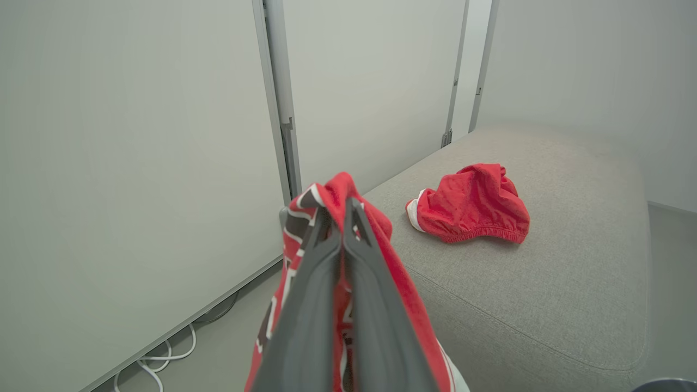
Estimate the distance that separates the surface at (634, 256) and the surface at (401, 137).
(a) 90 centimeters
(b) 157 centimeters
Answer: a
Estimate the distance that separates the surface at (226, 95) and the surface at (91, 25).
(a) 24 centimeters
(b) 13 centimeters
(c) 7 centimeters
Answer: a
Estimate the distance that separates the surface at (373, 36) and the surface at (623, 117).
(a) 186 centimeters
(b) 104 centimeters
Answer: b
